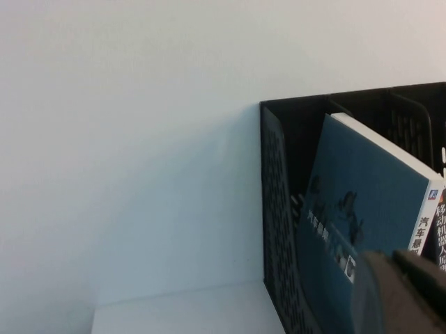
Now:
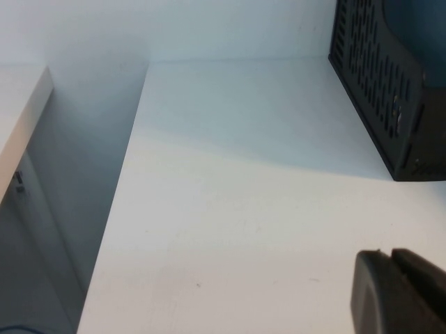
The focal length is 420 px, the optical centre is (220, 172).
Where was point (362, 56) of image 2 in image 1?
[290, 306]
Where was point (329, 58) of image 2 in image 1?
[264, 281]
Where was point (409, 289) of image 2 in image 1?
on the gripper
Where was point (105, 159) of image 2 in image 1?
out of view
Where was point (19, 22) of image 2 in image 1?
out of view
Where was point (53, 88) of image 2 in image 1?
out of view
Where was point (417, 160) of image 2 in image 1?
out of view
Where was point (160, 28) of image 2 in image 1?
[105, 277]
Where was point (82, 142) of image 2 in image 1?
out of view
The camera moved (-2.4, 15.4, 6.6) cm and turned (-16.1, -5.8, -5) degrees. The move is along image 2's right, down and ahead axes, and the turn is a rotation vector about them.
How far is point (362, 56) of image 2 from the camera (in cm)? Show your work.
Match in image 1: (290, 306)
Lens distortion: small
With the camera's turn undone = (290, 306) rotated by (16.1, 5.8, 5) degrees = (324, 192)
Shift in y = 192 - 56 = 136 px
Pixels from centre = 192 - 172 = 20 px
Depth = (focal length * move down - pixels from centre * move ahead) / shift = (420 * 15.4 - 20 * 6.6) / 136 = (6468 - 132) / 136 = 6336 / 136 = 46.6 cm
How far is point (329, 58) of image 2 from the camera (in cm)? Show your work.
Match in image 1: (264, 281)
Lens distortion: small
With the camera's turn undone = (264, 281) rotated by (16.1, 5.8, 5) degrees = (301, 167)
Shift in y = 167 - 58 = 109 px
Pixels from centre = 167 - 172 = -5 px
Depth = (focal length * move down - pixels from centre * move ahead) / shift = (420 * 15.4 - (-5) * 6.6) / 109 = (6468 - (-33)) / 109 = 6501 / 109 = 59.6 cm
